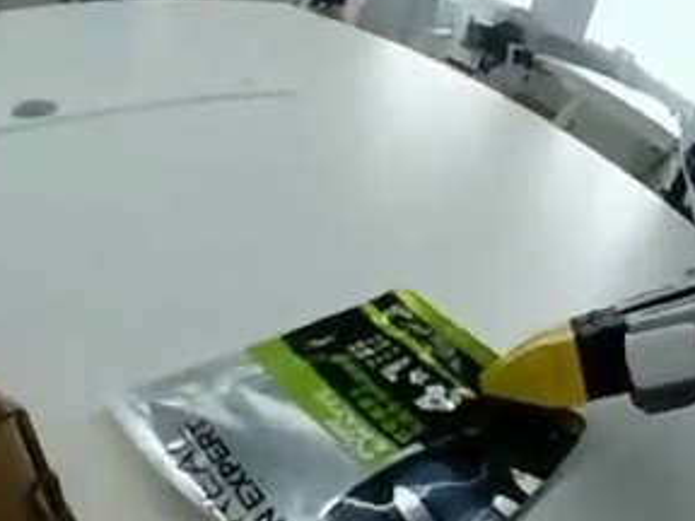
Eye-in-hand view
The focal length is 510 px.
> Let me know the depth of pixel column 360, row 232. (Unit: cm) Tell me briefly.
The z-distance from the camera to pixel column 360, row 232 is 29.7 cm.
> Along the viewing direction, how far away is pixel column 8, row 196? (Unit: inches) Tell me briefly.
Measured from the camera, pixel column 8, row 196 is 9.6 in away.
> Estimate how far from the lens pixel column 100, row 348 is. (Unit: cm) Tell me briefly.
Pixel column 100, row 348 lies at roughly 17.9 cm from the camera.
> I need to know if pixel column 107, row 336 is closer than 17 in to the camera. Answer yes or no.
Yes.
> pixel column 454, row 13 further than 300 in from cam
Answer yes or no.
No.
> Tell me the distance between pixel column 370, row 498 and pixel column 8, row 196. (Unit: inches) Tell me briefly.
The real-world distance between pixel column 370, row 498 and pixel column 8, row 196 is approximately 9.7 in.
